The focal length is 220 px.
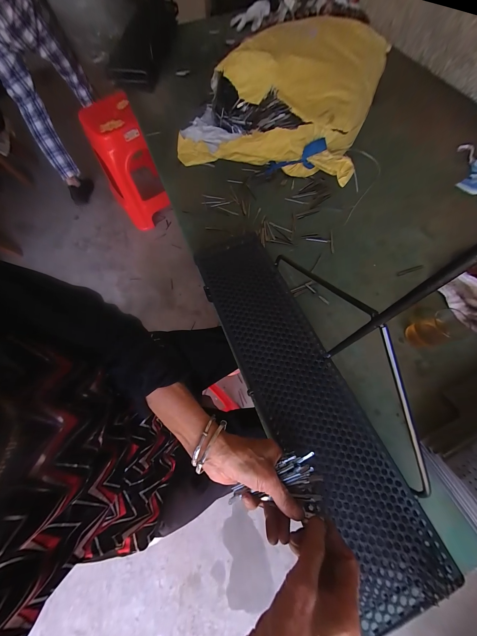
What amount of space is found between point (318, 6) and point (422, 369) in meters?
1.364

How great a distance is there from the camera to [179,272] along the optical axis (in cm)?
123.2

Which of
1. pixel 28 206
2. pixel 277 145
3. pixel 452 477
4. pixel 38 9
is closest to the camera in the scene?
pixel 452 477

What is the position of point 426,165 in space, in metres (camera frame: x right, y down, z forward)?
(0.536, -0.434, 0.625)

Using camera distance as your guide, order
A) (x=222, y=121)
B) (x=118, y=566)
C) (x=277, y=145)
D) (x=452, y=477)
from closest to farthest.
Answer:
(x=452, y=477), (x=277, y=145), (x=222, y=121), (x=118, y=566)

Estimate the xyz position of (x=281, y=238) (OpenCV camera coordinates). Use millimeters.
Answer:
(109, -200, 554)

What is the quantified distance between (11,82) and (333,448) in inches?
77.42

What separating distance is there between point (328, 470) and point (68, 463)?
1.045ft

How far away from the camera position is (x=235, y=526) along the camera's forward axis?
82.2 cm

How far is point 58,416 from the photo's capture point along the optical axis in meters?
0.209

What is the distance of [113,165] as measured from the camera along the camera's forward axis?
3.704ft

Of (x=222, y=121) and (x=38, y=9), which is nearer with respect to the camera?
(x=222, y=121)

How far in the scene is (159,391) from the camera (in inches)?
11.35

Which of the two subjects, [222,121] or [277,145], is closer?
[277,145]

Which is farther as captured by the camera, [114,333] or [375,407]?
[375,407]

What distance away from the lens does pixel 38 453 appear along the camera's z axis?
0.617 feet

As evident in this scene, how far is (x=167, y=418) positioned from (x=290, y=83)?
754 mm

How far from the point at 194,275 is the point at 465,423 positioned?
112.6 centimetres

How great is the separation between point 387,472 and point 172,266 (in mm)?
1220

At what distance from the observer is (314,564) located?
0.220m

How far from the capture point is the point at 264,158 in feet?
1.838

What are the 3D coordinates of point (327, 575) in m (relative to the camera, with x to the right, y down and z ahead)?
(0.088, 0.258, 0.219)

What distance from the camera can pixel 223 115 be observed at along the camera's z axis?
0.605 metres
